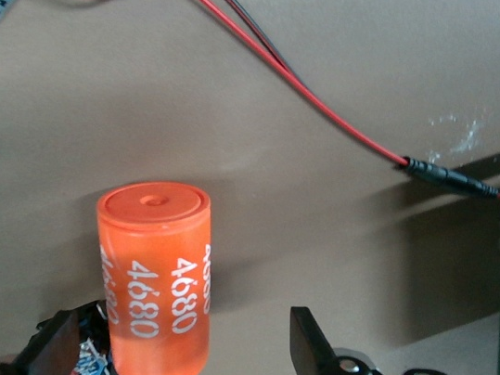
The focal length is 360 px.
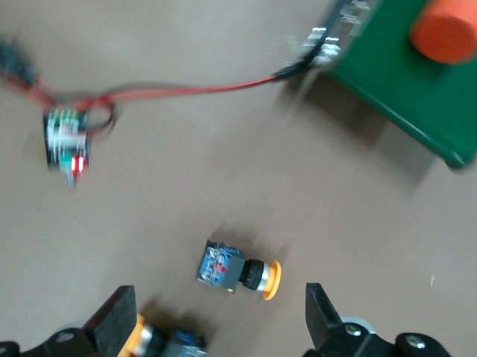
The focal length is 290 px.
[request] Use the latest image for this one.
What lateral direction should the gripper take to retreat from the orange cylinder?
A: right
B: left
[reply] B
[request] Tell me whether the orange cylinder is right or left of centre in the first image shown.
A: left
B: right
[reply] A
